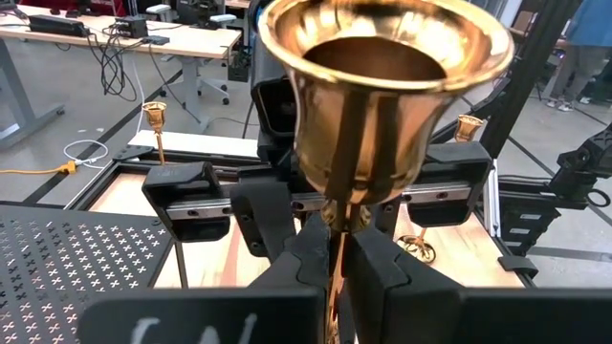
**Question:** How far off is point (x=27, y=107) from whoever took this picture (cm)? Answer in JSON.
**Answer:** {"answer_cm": 224}

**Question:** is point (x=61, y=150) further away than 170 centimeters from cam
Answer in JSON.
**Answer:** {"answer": true}

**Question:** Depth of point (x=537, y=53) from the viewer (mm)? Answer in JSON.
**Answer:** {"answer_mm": 497}

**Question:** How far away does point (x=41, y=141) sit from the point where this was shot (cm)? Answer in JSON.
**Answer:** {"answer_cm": 218}

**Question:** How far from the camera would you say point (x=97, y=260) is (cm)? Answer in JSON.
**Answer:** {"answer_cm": 28}

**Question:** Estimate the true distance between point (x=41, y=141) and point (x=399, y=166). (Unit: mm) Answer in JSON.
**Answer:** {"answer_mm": 2868}

